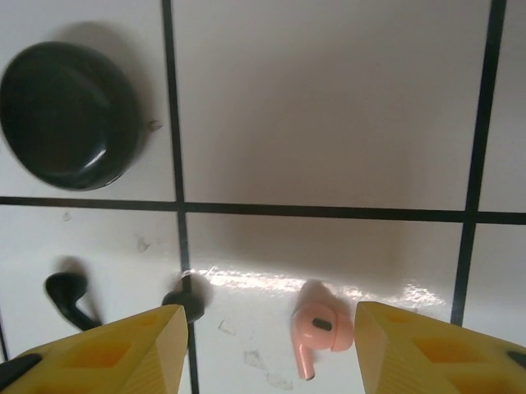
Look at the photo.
Tell me how far into the scene the coral-pink earbud sits, measured from the camera. In m, please. Digits only.
0.110

How much should the hand move up or down, in its own frame, to line up with the coral-pink earbud (m)? Digits only. Positive means up.
-0.015

The coral-pink earbud sideways from the fingers: how far (m)? Digits only. Positive means right.
0.018

